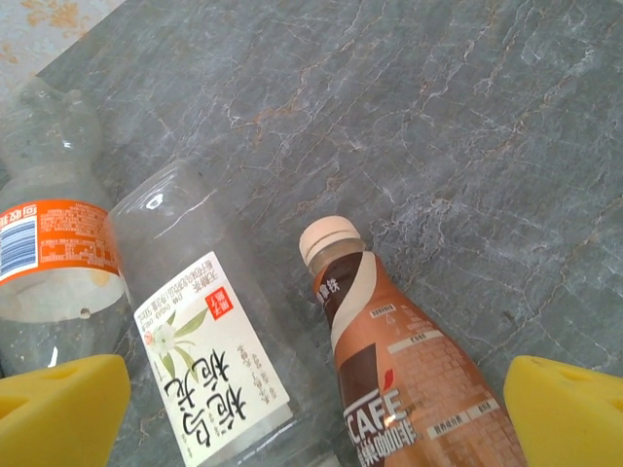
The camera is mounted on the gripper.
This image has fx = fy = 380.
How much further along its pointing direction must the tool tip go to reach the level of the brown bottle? Roughly 0.021 m.
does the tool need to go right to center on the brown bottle Yes.
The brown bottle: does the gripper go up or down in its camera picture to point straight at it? Down.
